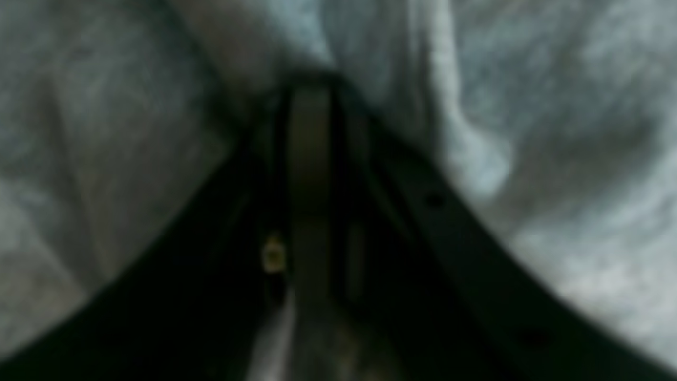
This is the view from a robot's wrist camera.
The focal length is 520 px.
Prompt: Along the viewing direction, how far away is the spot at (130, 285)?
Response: Maybe 2.6 in.

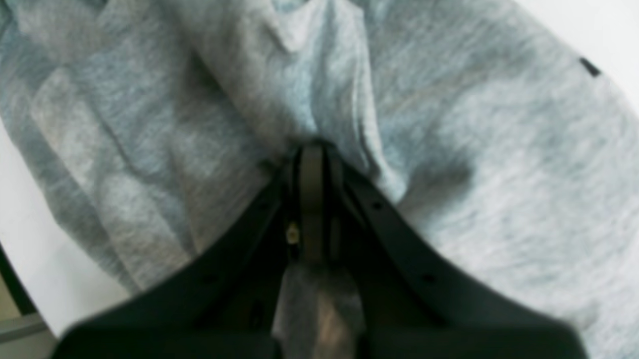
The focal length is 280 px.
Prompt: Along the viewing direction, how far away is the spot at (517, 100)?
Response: Maybe 3.7 in.

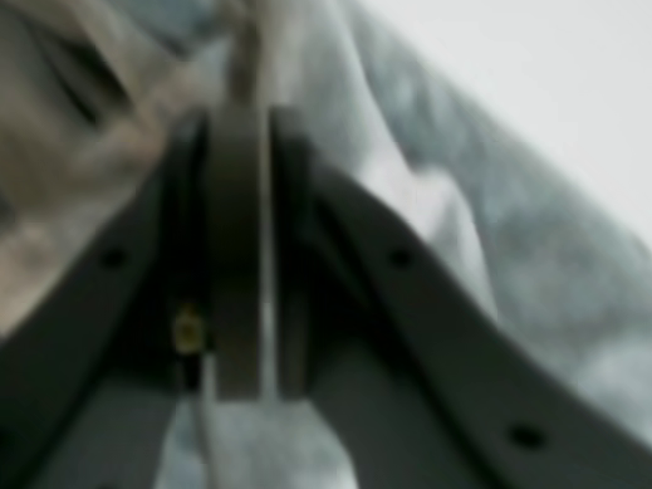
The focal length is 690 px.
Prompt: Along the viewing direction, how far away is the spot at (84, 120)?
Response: Maybe 7.2 in.

